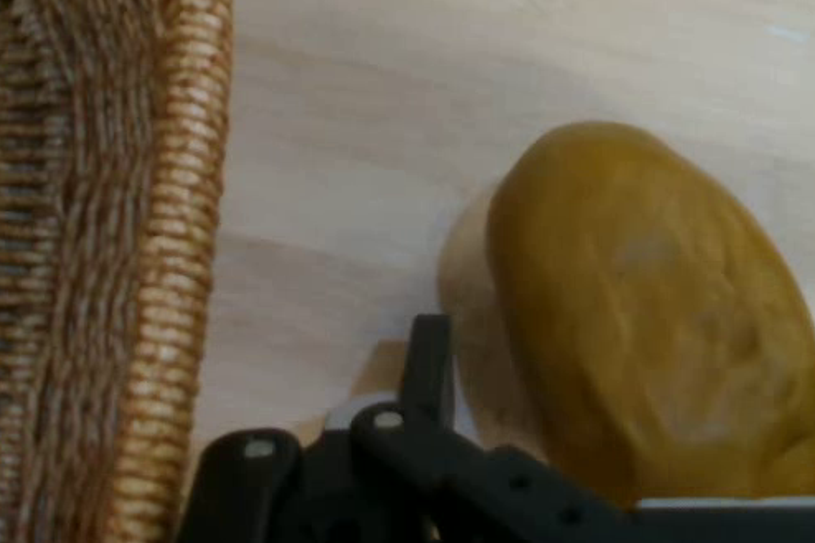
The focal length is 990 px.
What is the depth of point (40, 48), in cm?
23.4
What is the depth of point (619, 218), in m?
0.18
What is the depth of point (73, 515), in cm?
19.7
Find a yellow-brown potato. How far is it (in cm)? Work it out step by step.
Location: (657, 317)
Endpoints: (518, 362), (794, 283)
Size in the image = sqrt((794 - 518)^2 + (362 - 283)^2) = 287 px
True size ≈ 5.3 cm
Distance from the camera = focal length * true size / size in the image = 990 * 5.3 / 287 = 18.3 cm
